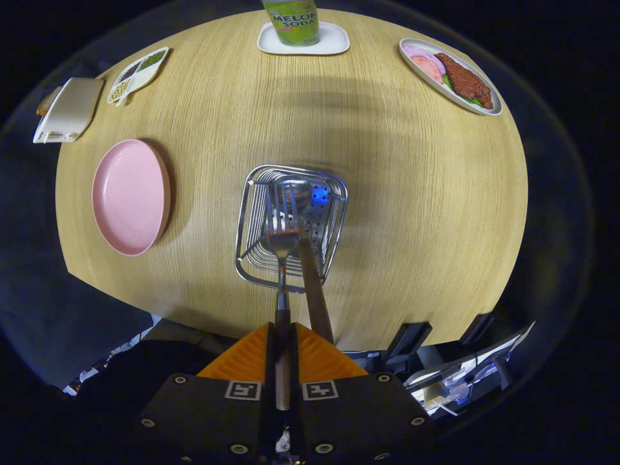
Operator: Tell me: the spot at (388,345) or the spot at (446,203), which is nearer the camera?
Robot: spot at (446,203)
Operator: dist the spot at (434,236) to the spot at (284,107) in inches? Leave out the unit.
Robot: 10.3
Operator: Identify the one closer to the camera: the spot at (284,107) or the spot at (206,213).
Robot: spot at (284,107)
